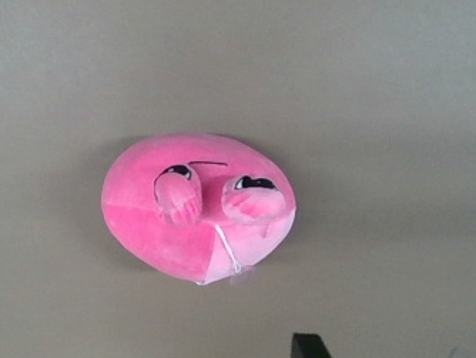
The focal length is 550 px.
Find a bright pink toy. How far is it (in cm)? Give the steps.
Location: (217, 223)
Edges: (118, 157), (271, 249)
Size in pixels = sqrt((271 - 118)^2 + (249 - 157)^2) = 179 px
True size: about 17.8 cm
Distance from the camera = focal length * true size / size in pixels = 550 * 17.8 / 179 = 54.7 cm
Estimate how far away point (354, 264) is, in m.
0.643
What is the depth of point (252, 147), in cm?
62.3
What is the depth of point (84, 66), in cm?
60.7
